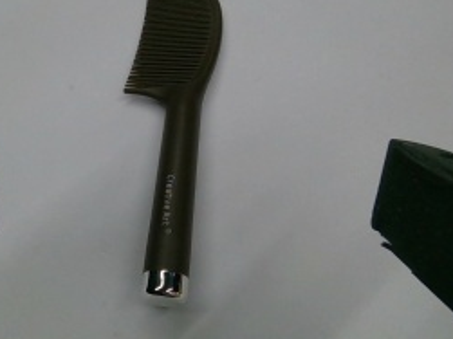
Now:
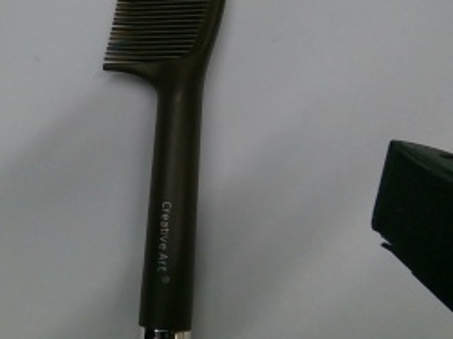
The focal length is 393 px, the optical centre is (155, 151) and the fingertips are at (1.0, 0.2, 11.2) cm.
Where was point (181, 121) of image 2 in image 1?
[184, 122]
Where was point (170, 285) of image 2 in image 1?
[172, 236]
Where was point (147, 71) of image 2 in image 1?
[158, 93]
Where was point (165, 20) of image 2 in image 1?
[173, 59]
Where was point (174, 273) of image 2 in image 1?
[175, 226]
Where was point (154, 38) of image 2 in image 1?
[163, 70]
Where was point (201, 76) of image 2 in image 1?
[200, 96]
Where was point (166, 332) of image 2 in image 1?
[168, 273]
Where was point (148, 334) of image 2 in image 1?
[152, 275]
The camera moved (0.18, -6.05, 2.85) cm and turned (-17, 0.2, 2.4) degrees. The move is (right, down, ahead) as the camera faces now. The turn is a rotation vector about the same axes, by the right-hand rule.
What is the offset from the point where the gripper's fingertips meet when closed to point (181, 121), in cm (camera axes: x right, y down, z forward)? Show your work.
In image 1: (184, 122)
Lens distortion: small
Without the rotation = (184, 122) rotated by (17, -0.2, -2.4) degrees = (181, -3)
Shift in y = -3 - 121 = -124 px
Pixels from centre = -3 - 151 = -154 px
Depth = (focal length * move down - pixels from centre * move ahead) / shift = (393 * (-6.05) - (-154) * 2.85) / (-124) = (-2377.65 - (-438.9)) / (-124) = -1938.75 / (-124) = 15.6 cm
Right of the camera = (x - centre x) * depth / focal length = (181 - 155) * 15.6 / 393 = 1.0 cm
Down from the camera = (y - centre y) * depth / focal length = (121 - 151) * 15.6 / 393 = -1.2 cm
From the fingertips = (right, down, depth) - fingertips = (1.0, -1.2, 15.6) - (1.0, 0.2, 11.2) = (0.0, -1.4, 4.4) cm
Between the fingers? no
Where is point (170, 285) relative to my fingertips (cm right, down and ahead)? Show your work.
In image 1: (172, 236)
Lens distortion: small
Without the rotation = (172, 236) rotated by (17, -0.2, -2.4) degrees = (171, 117)
Shift in y = 117 - 285 = -168 px
Pixels from centre = 117 - 151 = -34 px
Depth = (focal length * move down - pixels from centre * move ahead) / shift = (393 * (-6.05) - (-34) * 2.85) / (-168) = (-2377.65 - (-96.9)) / (-168) = -2280.75 / (-168) = 13.6 cm
Right of the camera = (x - centre x) * depth / focal length = (170 - 155) * 13.6 / 393 = 0.5 cm
Down from the camera = (y - centre y) * depth / focal length = (285 - 151) * 13.6 / 393 = 4.6 cm
From the fingertips = (right, down, depth) - fingertips = (0.5, 4.6, 13.6) - (1.0, 0.2, 11.2) = (-0.5, 4.4, 2.4) cm
Between the fingers? no
